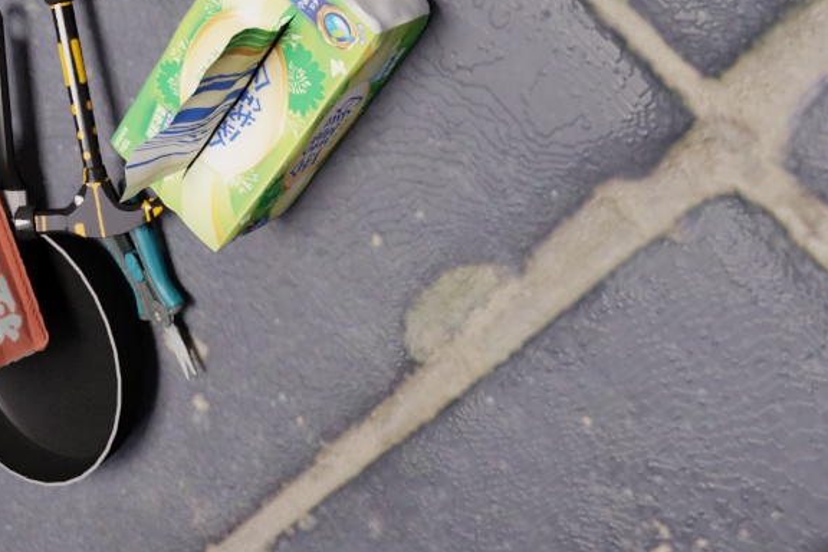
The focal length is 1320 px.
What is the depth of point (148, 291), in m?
0.91
